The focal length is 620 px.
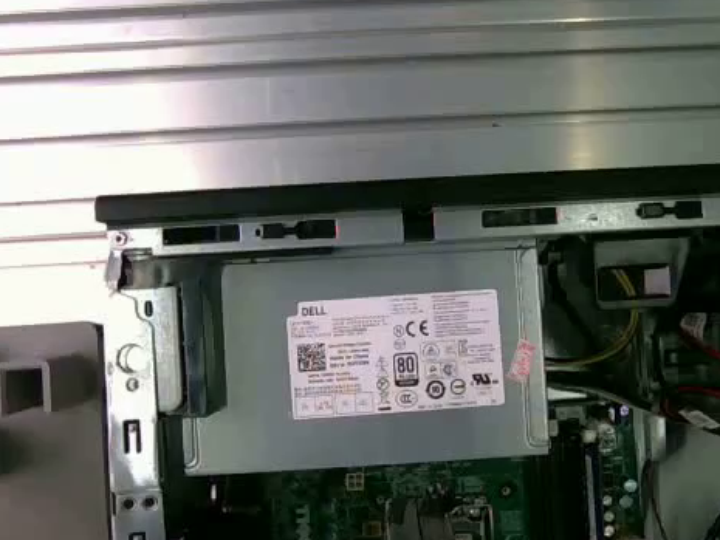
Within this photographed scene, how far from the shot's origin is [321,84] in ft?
1.275

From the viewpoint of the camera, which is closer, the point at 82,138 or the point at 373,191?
the point at 373,191

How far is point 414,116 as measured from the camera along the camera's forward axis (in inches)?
15.26

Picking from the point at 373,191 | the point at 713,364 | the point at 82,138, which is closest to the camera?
the point at 373,191

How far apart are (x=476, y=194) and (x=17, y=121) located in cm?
31.6

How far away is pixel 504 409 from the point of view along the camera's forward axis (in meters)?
0.222

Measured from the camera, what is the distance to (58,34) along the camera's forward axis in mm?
392

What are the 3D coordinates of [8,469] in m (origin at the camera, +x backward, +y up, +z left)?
(-0.372, -0.121, 0.213)

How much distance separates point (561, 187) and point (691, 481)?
26.6 centimetres

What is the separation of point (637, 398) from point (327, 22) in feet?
0.979

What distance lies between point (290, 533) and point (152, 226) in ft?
0.737

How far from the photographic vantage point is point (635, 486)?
0.352 m

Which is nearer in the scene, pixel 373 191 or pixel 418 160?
pixel 373 191

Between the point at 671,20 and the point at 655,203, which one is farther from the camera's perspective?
the point at 671,20

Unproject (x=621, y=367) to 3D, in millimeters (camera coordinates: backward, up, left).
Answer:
(-364, -59, -158)

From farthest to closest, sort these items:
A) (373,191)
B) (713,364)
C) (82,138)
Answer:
(82,138) → (713,364) → (373,191)

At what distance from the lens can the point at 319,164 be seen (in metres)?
0.386

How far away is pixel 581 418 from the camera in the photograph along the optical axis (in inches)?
13.99

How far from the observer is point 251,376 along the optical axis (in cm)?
22.3

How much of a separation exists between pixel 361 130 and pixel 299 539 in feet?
0.823

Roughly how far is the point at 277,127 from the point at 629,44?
0.757ft

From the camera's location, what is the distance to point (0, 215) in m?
0.386

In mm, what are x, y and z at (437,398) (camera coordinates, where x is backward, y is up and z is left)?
(-222, -47, -28)
